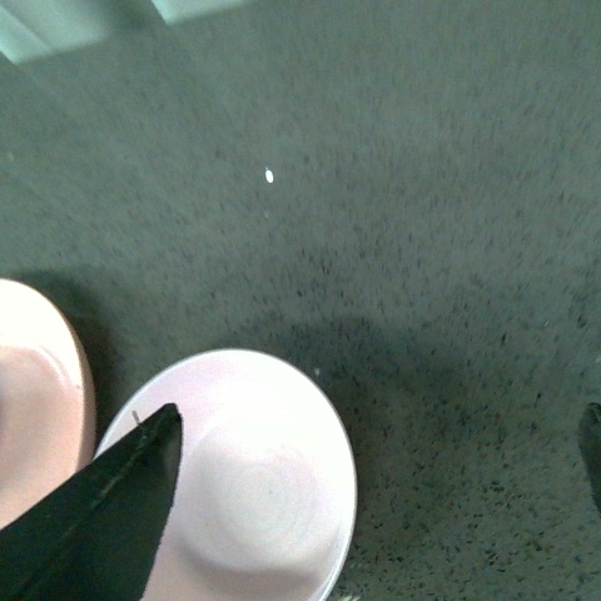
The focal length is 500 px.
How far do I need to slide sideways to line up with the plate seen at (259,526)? Left 4.5 centimetres
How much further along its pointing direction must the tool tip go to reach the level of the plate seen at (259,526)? 7.0 centimetres
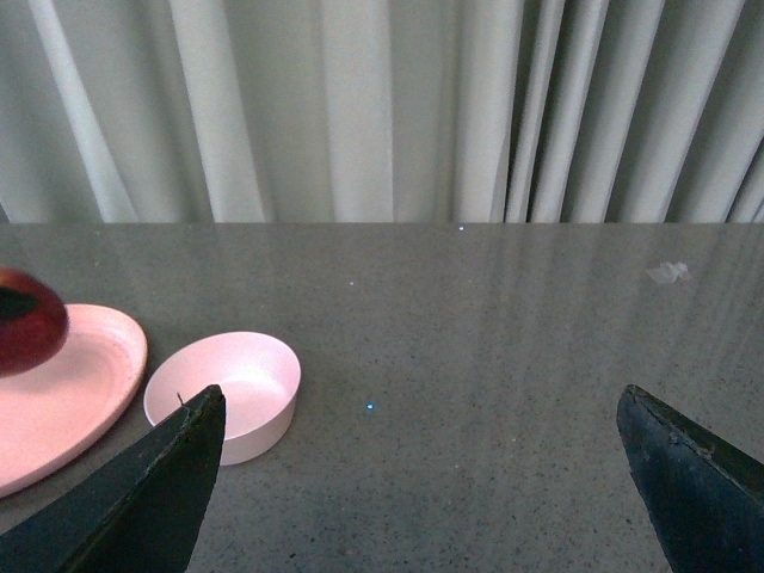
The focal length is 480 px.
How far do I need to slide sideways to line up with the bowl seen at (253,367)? Left 12.6 centimetres
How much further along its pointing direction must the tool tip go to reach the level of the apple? 24.1 centimetres
